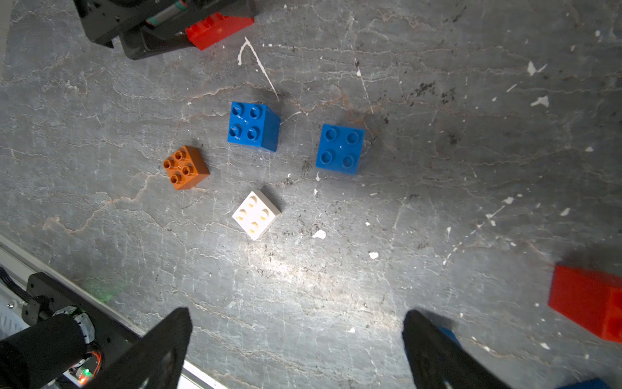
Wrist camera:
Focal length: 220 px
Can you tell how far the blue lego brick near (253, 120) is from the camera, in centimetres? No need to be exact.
18cm
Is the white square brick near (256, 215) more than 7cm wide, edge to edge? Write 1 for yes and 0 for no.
0
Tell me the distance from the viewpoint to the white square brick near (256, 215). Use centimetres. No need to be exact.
20cm
